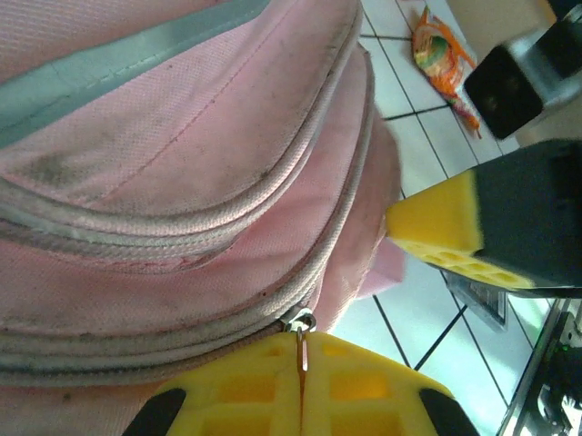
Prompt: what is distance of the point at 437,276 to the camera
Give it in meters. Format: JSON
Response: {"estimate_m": 0.334}

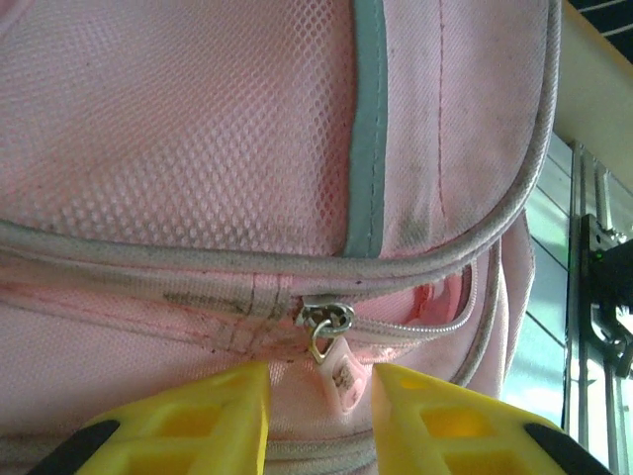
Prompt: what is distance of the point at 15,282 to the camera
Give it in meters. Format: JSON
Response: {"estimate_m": 0.071}

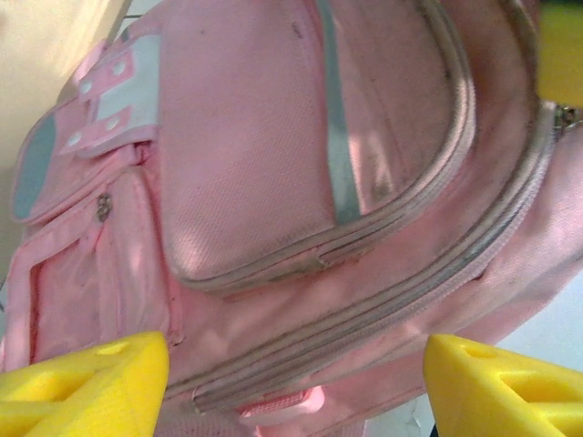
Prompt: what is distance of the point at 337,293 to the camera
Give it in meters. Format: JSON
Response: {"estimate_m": 0.128}

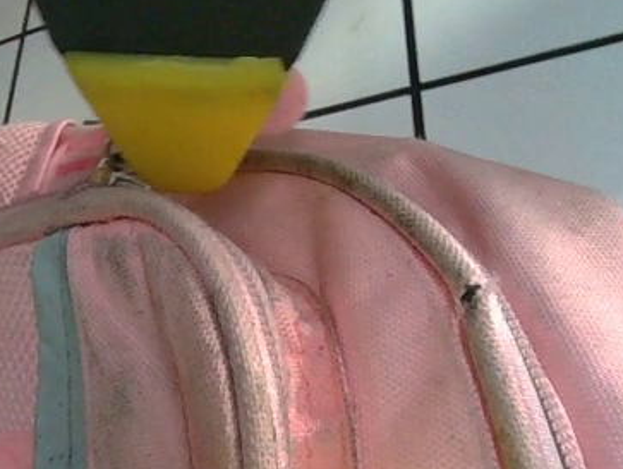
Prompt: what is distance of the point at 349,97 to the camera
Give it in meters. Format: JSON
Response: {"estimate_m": 0.266}

